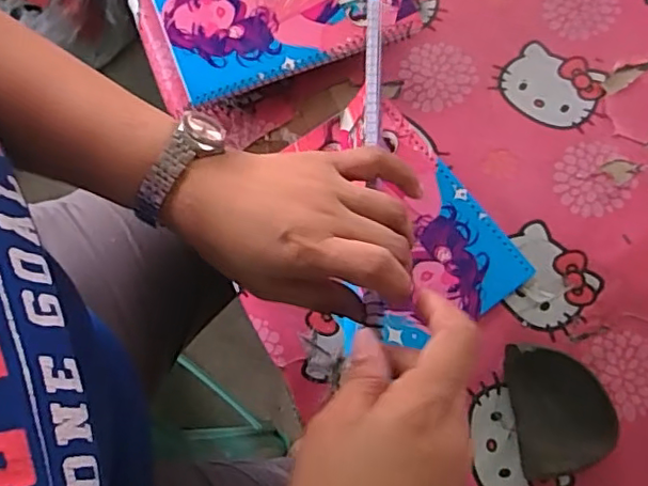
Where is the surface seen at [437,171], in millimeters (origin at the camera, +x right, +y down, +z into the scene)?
(91, -58, 497)

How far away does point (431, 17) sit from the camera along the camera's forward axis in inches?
21.46

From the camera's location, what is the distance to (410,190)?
0.35m

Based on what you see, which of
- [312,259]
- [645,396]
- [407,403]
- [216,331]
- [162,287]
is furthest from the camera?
[216,331]

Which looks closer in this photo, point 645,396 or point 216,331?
point 645,396

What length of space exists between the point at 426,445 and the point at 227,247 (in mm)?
139

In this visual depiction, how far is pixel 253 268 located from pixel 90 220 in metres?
0.28

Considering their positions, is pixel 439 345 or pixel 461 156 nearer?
pixel 439 345

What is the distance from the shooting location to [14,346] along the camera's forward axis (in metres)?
0.25

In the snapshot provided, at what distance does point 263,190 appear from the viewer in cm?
31.9

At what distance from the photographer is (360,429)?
0.814 ft

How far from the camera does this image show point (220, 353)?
116.3 centimetres

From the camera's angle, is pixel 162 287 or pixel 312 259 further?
pixel 162 287

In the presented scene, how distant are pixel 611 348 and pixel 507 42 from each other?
269 mm

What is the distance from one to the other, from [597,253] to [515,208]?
7.1 cm

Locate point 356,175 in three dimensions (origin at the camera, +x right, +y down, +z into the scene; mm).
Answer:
(17, -37, 335)

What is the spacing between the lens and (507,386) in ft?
1.46

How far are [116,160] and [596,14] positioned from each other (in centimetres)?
44.0

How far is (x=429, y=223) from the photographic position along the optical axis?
487 millimetres

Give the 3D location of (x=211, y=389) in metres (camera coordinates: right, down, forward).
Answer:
(-0.182, 0.237, 0.992)

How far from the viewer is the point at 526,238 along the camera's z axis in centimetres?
48.6

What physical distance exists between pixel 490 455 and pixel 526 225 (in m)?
0.18

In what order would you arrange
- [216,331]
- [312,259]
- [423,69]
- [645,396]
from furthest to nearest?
1. [216,331]
2. [423,69]
3. [645,396]
4. [312,259]
